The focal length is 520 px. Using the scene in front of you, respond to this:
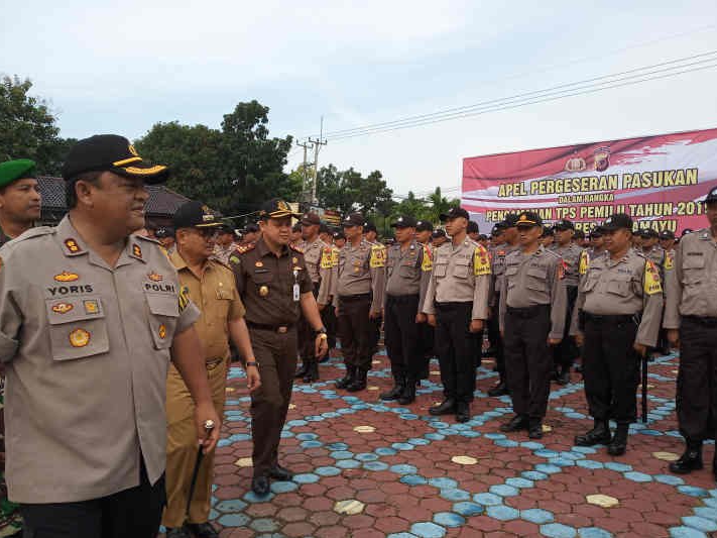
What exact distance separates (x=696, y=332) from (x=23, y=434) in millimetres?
4572

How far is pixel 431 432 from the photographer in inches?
201

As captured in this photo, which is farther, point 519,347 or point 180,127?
point 180,127

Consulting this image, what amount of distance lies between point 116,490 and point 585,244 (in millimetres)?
10484

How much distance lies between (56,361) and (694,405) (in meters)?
4.56

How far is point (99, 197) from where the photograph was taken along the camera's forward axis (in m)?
1.72

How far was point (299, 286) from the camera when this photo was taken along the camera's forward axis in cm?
414

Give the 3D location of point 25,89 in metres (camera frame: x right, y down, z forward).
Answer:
(-21.67, -11.69, 33.44)

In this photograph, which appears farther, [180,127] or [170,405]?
[180,127]

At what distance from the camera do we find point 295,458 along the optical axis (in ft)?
14.3

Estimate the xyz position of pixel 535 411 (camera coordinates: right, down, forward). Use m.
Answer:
(1.72, 1.38, 5.04)

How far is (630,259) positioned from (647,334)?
70cm

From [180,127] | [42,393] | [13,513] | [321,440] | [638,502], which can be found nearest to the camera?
[42,393]

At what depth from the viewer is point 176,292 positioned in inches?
76.3

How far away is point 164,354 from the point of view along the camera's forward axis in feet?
6.03

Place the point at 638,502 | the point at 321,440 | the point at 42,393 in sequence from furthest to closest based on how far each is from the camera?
the point at 321,440, the point at 638,502, the point at 42,393

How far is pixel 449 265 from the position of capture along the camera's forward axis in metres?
5.68

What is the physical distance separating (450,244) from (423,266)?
58 cm

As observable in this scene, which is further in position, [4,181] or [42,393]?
[4,181]

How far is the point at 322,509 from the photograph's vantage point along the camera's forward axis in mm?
3480

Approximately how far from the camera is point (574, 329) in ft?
17.5

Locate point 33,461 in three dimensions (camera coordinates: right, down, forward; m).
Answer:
(-0.97, 0.57, 1.53)

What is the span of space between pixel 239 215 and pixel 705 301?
3562 cm
